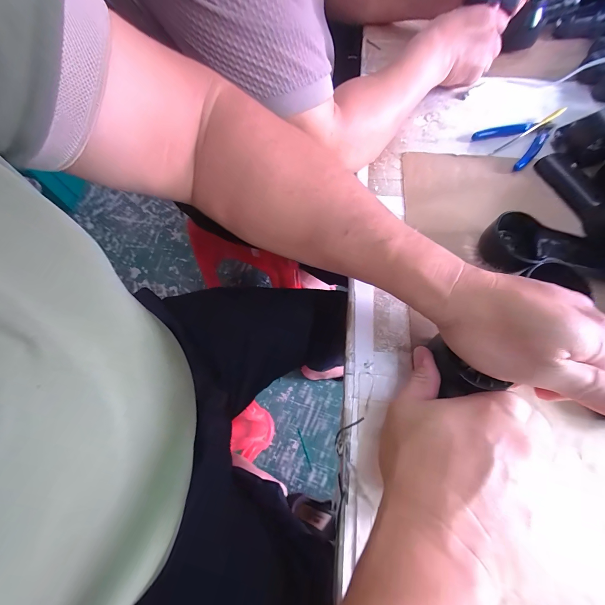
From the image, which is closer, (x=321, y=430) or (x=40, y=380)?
(x=40, y=380)

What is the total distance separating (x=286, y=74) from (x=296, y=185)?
14.1 cm

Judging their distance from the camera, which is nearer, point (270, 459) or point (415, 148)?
point (415, 148)

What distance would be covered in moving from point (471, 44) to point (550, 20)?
9.53 inches

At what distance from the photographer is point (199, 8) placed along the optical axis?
8.97 inches

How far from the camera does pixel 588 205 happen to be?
32.6 cm

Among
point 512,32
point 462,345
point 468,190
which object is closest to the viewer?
point 462,345

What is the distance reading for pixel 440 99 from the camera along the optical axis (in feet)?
1.404

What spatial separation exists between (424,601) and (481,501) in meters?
0.058

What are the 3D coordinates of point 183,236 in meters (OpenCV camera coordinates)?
(-0.517, -0.288, 1.226)

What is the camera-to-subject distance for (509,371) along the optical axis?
0.599ft

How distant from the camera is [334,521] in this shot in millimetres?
782

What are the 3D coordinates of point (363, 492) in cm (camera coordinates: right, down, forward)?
(5.0, 15.4, 23.0)

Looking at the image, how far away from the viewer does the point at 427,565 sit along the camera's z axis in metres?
0.140

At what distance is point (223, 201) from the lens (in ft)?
0.718

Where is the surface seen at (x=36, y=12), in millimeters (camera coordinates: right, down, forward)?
(-121, -132, 129)

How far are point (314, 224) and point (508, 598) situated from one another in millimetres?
299

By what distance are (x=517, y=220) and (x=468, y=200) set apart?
0.077 metres

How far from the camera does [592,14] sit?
46.6 centimetres

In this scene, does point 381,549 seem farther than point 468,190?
No

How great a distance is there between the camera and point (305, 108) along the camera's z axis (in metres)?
0.281

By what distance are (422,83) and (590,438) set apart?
45.3 centimetres

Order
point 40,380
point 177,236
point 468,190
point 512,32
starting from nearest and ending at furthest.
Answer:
point 40,380 < point 468,190 < point 512,32 < point 177,236
